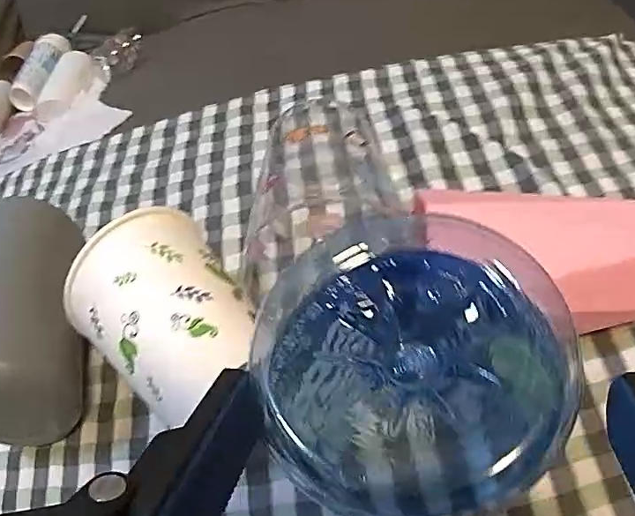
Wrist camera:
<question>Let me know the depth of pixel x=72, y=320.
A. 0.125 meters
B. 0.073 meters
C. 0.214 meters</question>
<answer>C</answer>
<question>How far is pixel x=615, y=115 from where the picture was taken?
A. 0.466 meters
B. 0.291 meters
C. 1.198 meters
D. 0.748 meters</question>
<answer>B</answer>
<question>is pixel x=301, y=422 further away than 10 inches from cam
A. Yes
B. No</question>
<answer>B</answer>
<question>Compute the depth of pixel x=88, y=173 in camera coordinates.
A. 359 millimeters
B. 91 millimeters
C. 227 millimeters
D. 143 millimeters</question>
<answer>A</answer>
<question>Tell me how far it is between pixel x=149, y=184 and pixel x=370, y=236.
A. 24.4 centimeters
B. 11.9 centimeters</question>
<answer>A</answer>
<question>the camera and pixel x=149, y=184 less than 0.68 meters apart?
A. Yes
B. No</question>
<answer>A</answer>
